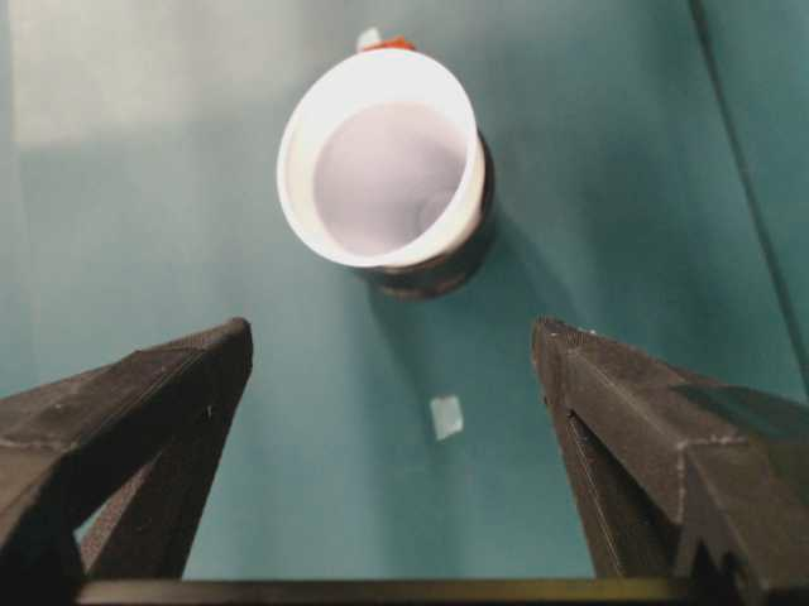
Please work out how wide the cup @ (386, 176) is. 84 millimeters
